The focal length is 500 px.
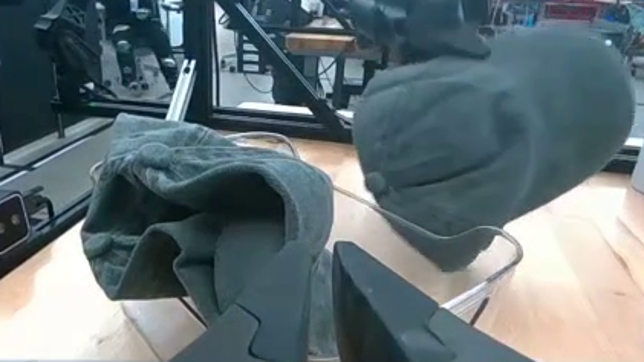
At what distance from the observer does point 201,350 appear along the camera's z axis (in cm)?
6.1

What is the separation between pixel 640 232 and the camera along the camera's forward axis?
585 mm

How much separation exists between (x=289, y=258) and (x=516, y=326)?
0.363m

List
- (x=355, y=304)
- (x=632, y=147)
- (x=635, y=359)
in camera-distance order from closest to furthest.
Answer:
1. (x=355, y=304)
2. (x=635, y=359)
3. (x=632, y=147)

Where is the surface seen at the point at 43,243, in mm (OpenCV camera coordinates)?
(-263, 59, 441)

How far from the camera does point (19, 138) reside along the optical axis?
3.248 meters

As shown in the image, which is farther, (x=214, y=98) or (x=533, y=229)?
(x=214, y=98)

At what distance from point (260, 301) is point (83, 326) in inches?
12.65

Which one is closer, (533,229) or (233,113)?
(533,229)

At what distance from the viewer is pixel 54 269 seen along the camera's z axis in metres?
0.402

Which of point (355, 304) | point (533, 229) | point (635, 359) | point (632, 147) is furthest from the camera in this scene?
point (632, 147)

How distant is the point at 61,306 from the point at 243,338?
356 millimetres

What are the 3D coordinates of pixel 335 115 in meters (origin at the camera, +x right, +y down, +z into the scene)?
(0.019, -0.105, 0.804)

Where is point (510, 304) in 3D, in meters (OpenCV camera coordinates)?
(0.156, 0.104, 0.433)

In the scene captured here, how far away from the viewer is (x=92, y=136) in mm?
3702

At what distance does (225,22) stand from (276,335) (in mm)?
794

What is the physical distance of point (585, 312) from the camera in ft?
1.413

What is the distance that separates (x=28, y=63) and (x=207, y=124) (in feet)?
9.904

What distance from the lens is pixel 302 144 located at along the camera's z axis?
0.808m

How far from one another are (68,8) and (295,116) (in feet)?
1.429

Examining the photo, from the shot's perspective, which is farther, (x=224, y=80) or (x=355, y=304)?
(x=224, y=80)

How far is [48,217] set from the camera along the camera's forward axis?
0.466 m

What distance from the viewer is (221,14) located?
0.784 metres
